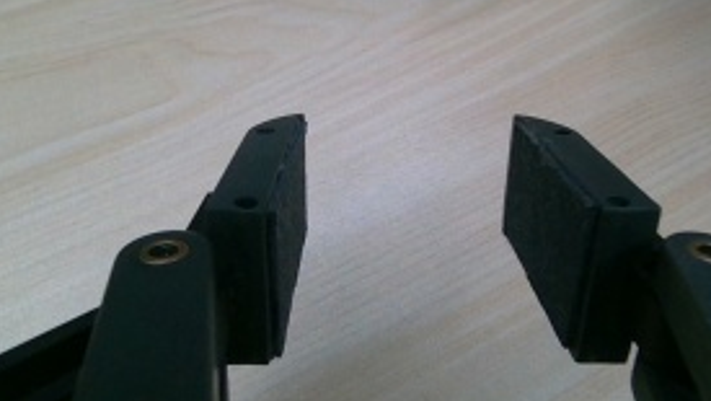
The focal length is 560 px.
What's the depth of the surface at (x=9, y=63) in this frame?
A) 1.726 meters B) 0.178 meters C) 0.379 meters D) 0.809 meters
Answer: B
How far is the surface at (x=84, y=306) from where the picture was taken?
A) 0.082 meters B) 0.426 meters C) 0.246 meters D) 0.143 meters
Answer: D
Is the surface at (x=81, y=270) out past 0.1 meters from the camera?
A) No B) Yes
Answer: B
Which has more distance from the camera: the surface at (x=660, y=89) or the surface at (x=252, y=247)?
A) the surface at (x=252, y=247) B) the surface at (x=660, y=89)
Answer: B
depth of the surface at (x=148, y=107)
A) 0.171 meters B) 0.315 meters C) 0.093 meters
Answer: A
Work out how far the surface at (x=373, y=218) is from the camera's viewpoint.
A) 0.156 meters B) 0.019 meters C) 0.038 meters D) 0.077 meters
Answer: A
